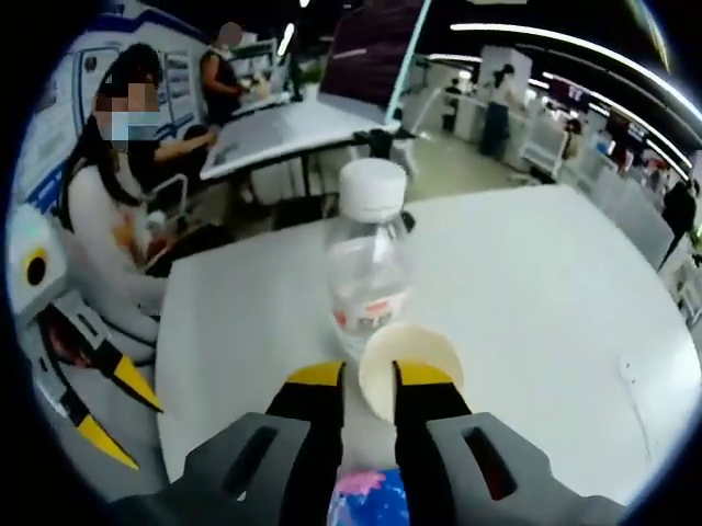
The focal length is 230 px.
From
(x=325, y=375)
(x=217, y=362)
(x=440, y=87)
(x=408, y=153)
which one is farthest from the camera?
(x=440, y=87)

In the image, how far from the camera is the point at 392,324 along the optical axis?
0.497ft

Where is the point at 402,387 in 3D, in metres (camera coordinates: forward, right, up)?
(0.083, 0.016, -0.053)

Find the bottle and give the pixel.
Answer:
(368, 263)

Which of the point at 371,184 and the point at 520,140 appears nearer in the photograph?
the point at 371,184

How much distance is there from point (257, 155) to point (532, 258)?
42.3 cm

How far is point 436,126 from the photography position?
3402 millimetres

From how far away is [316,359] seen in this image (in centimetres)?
20.8

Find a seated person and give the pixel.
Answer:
[104,219]

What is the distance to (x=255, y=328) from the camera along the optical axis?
0.757 ft

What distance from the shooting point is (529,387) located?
0.17 meters

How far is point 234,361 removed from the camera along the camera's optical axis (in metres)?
0.20

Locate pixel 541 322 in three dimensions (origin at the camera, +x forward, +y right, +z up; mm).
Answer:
(226, 232, -84)

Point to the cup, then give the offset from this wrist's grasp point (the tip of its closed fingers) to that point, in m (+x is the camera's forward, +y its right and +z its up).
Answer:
(411,343), offset (0.016, 0.022, -0.001)

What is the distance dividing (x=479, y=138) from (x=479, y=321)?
368.7cm

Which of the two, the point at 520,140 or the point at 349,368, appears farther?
the point at 520,140

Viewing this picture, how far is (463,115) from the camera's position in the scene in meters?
2.94

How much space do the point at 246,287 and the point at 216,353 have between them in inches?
3.74

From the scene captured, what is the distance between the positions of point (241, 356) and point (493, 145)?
3533 mm

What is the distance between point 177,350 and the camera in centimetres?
19.7

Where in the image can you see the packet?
(368, 491)
